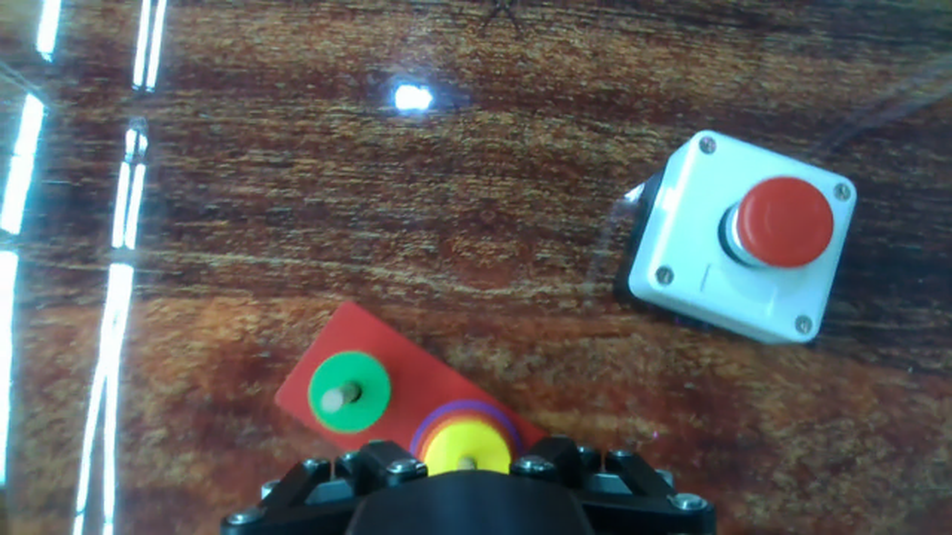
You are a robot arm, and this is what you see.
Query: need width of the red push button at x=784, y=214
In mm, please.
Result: 33 millimetres
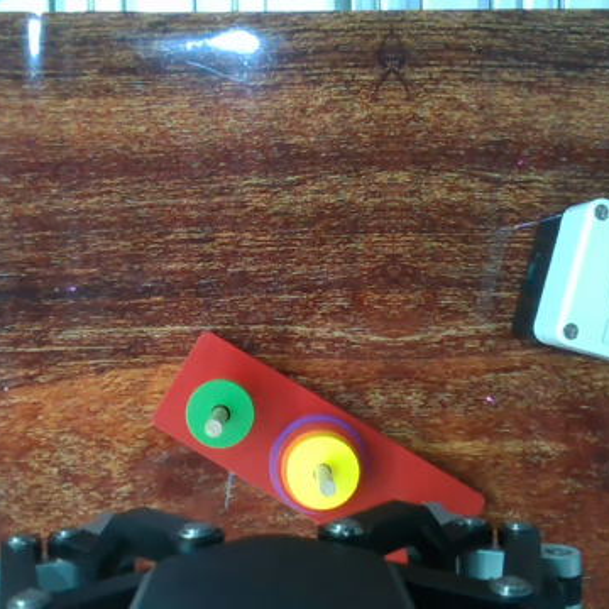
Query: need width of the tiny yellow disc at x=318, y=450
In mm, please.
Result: 38 millimetres
